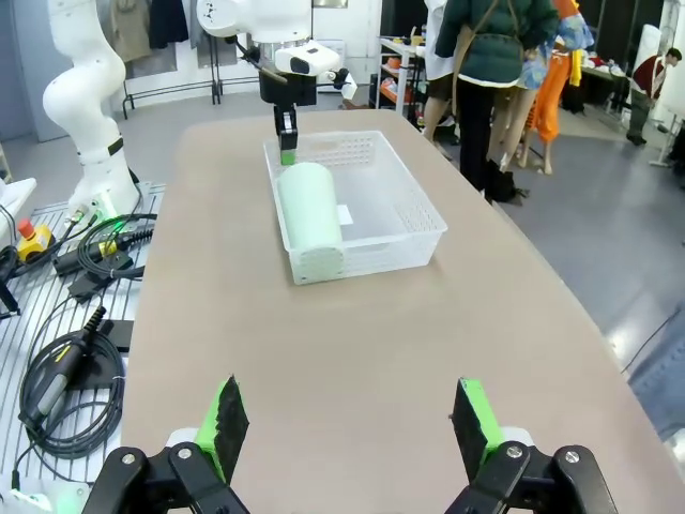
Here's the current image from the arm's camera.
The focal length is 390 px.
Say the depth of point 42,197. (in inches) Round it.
About 88 in.

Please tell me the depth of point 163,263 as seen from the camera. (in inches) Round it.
21 in or so.

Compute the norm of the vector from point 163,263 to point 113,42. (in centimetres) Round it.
roughly 357 cm

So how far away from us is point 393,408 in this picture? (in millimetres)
Looks like 379 mm.

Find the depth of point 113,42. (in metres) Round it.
Close to 2.70 m.

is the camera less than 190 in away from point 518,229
yes

